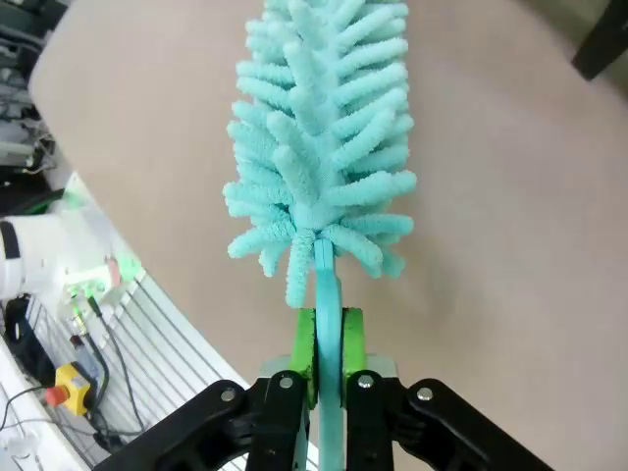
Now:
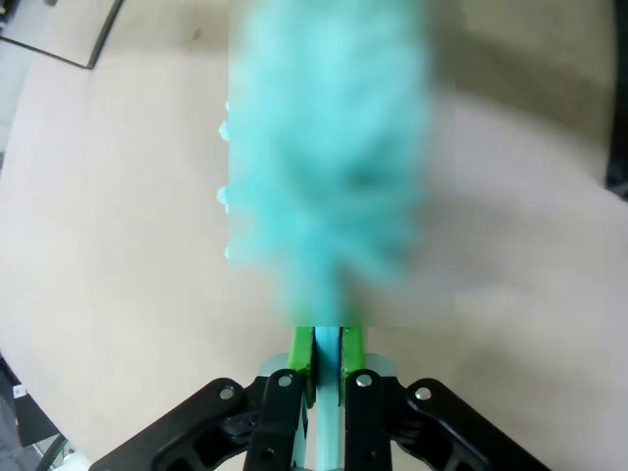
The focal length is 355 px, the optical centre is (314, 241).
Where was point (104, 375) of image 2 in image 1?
[162, 87]
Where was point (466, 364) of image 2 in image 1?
[463, 115]
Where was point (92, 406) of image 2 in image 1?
[128, 119]
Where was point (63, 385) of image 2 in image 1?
[101, 104]
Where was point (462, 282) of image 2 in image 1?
[473, 67]
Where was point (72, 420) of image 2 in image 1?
[90, 139]
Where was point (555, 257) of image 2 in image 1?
[531, 79]
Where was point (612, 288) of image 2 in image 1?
[564, 115]
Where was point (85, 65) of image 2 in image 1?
out of view
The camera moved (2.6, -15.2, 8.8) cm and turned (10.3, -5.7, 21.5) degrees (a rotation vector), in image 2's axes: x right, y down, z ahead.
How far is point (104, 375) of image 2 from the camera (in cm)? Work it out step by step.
Same point in image 1: (162, 87)
Lens distortion: too large to triangulate
Depth by eye ~ 25.6 cm
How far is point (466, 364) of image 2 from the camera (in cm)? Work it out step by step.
Same point in image 1: (463, 115)
Lens distortion: too large to triangulate
Depth by eye ~ 15.8 cm
